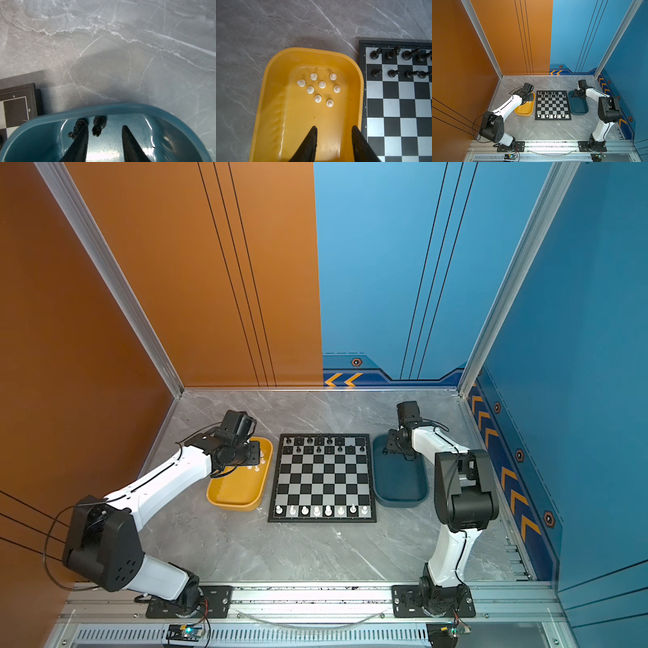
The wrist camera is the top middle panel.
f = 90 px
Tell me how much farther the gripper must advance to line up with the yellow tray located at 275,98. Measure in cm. 7.9 cm.
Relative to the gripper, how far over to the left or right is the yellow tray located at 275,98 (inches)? 4.4 in left.
